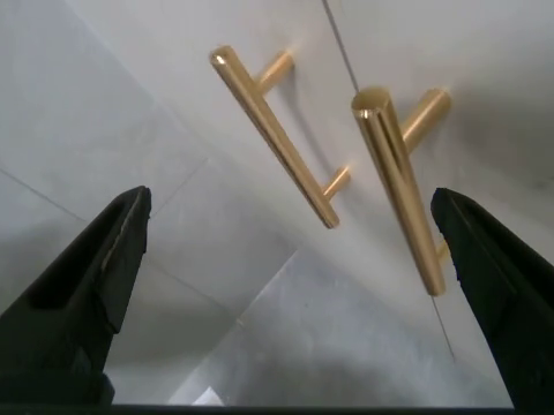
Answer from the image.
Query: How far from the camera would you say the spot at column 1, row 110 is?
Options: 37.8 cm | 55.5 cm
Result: 55.5 cm
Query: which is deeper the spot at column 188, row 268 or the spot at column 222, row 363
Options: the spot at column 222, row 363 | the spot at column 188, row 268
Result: the spot at column 222, row 363
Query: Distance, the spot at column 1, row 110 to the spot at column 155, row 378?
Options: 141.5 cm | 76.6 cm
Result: 76.6 cm
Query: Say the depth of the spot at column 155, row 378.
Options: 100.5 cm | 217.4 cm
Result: 100.5 cm
